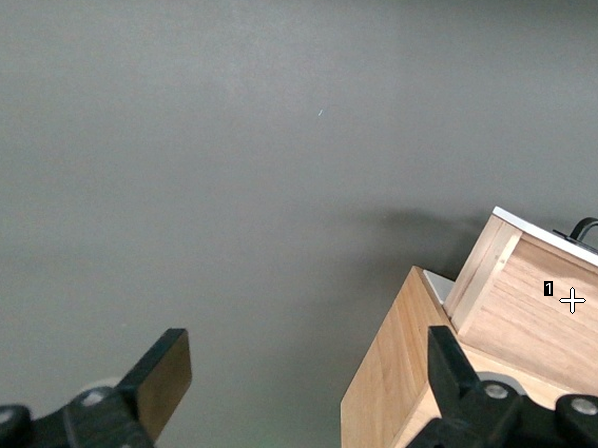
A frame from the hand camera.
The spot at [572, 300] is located 42 centimeters from the end effector's fingertips.
